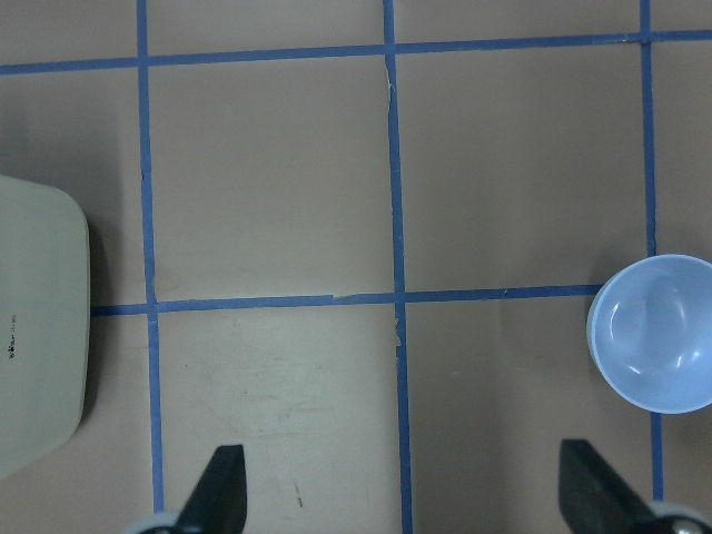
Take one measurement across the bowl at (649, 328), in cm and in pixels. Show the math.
Actual size: about 13.0 cm
Opposite edges: (649, 257), (649, 409)
Size in the image = 409 - 257 = 152 px
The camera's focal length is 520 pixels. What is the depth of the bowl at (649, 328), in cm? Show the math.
Distance = focal length * actual size / size in the image = 520 * 13.0 / 152 = 44.5 cm
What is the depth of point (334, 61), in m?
0.49
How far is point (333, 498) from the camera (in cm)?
49.9
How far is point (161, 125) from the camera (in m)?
0.50
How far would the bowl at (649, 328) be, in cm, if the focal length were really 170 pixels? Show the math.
Distance = focal length * actual size / size in the image = 170 * 13.0 / 152 = 14.5 cm
